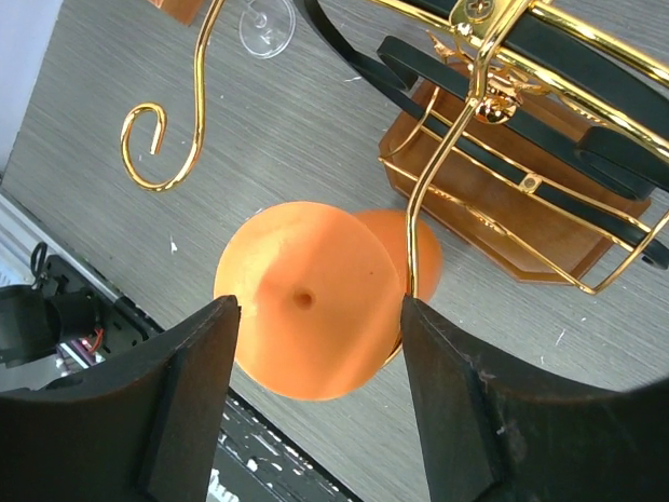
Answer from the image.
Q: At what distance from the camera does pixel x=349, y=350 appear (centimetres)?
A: Maybe 15.2 centimetres.
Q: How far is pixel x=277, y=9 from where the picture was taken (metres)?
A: About 0.449 metres.
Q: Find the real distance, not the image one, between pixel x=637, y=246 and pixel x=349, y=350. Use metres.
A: About 0.234 metres, straight-line.
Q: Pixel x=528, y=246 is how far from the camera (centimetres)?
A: The depth is 36.3 centimetres.
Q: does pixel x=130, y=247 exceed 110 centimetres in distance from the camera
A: no
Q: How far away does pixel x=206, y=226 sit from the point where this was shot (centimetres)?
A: Around 50.1 centimetres.
